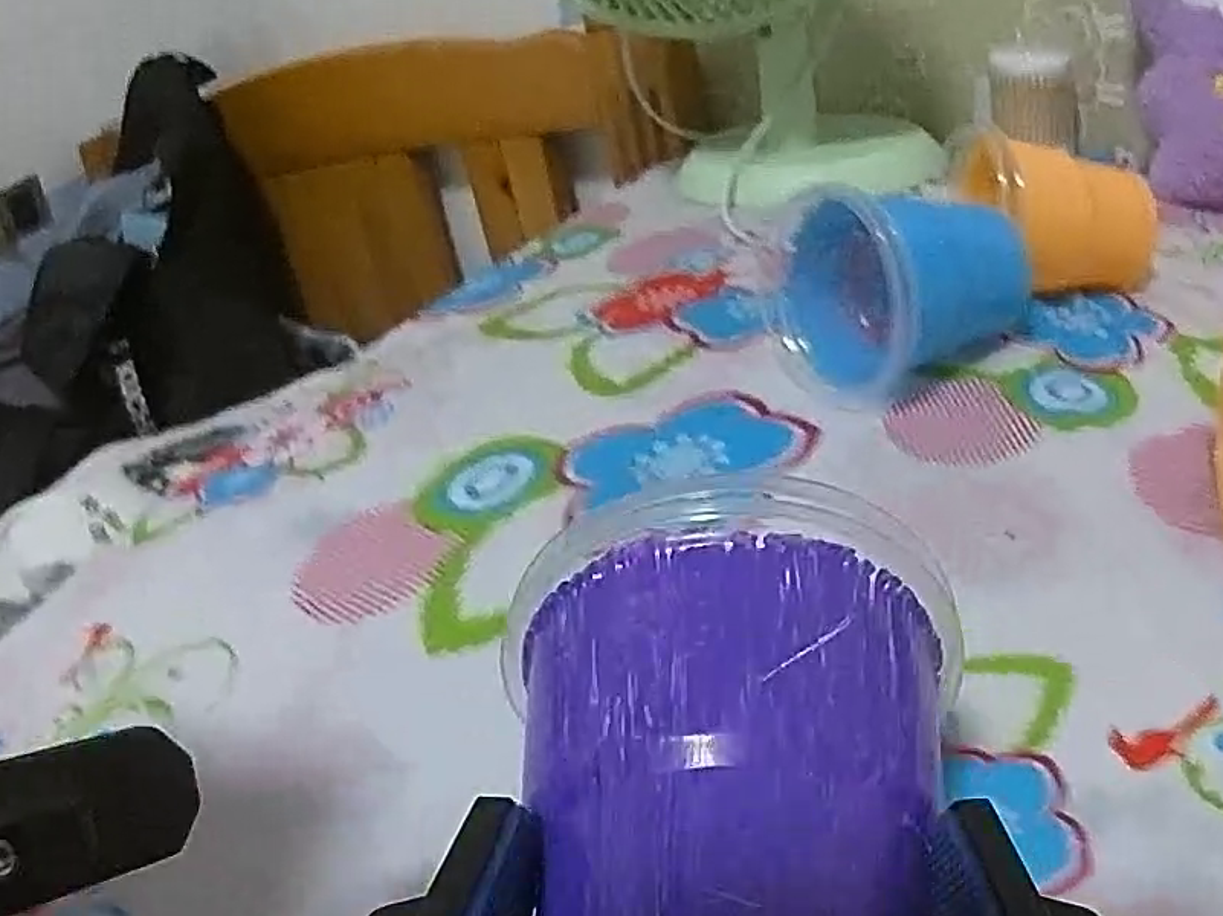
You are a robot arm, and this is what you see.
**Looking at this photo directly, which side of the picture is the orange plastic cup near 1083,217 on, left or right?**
right

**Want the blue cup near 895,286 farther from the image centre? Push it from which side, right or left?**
left

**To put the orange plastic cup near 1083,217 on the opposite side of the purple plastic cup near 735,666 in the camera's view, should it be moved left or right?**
left

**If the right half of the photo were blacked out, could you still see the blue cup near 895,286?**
no

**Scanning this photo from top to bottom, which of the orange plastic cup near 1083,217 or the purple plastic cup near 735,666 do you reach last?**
the purple plastic cup

